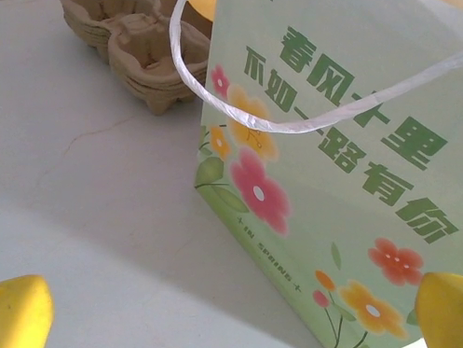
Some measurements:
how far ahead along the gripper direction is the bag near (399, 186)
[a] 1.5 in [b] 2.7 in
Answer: b
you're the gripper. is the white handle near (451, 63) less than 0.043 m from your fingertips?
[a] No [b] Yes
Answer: a
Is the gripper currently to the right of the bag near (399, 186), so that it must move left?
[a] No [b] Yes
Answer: a
